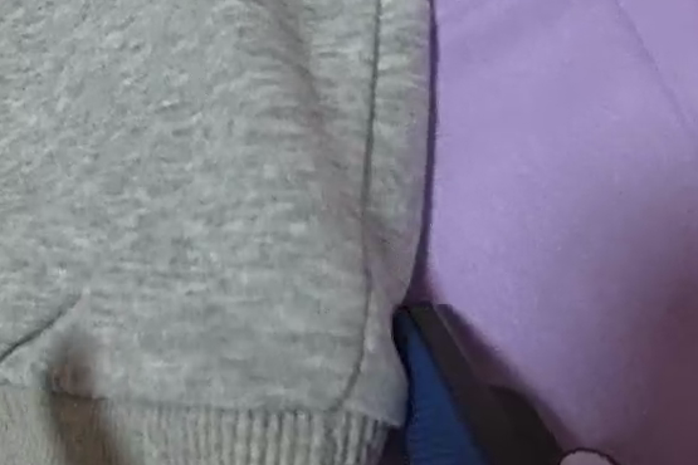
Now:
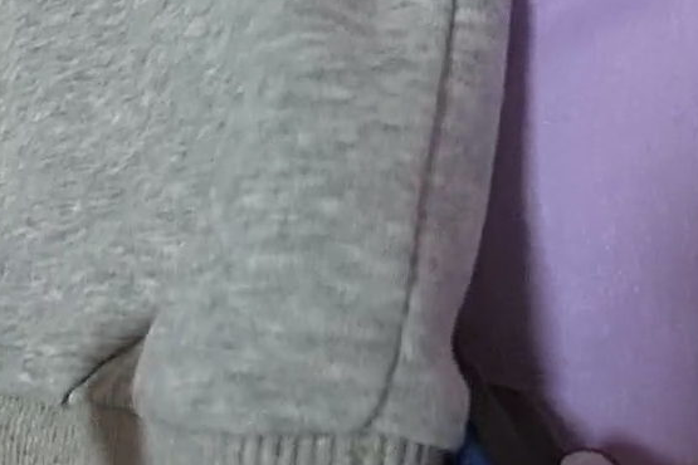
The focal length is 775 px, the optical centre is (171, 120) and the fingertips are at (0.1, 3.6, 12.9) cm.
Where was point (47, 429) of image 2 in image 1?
out of view
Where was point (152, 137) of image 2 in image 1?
[67, 139]
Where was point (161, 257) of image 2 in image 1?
[72, 248]
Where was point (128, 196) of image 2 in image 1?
[42, 193]
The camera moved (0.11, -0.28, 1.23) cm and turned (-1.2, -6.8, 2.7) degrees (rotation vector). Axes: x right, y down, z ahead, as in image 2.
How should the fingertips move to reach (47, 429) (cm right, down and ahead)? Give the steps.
Same point in image 1: out of view, so can't triangulate
Depth ≈ 13.9 cm
Right of the camera ≈ -2.4 cm
Down from the camera ≈ 5.9 cm
Offset = (right, down, depth) - fingertips = (-2.4, 5.9, 13.9) - (0.1, 3.6, 12.9) = (-2.5, 2.3, 1.0) cm
If I closed now, would that point be between the fingertips? no
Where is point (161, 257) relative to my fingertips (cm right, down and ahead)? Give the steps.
Same point in image 1: (72, 248)
Lens distortion: small
Corrected for the turn = (72, 248) rotated by (1.2, 6.8, -2.7) degrees = (170, 233)
Shift in y = 233 - 257 = -24 px
Pixels from centre = 233 - 120 = 113 px
Depth = (focal length · move down - pixels from centre · move ahead) / shift = (775 · (-0.28) - 113 · 1.23) / (-24) = (-217 - 138.99) / (-24) = -355.99 / (-24) = 14.8 cm
Right of the camera = (x - centre x) · depth / focal length = (161 - 171) · 14.8 / 775 = -0.2 cm
Down from the camera = (y - centre y) · depth / focal length = (257 - 120) · 14.8 / 775 = 2.6 cm
Offset = (right, down, depth) - fingertips = (-0.2, 2.6, 14.8) - (0.1, 3.6, 12.9) = (-0.3, -1.0, 1.9) cm
If I closed now, would that point be between the fingertips? no
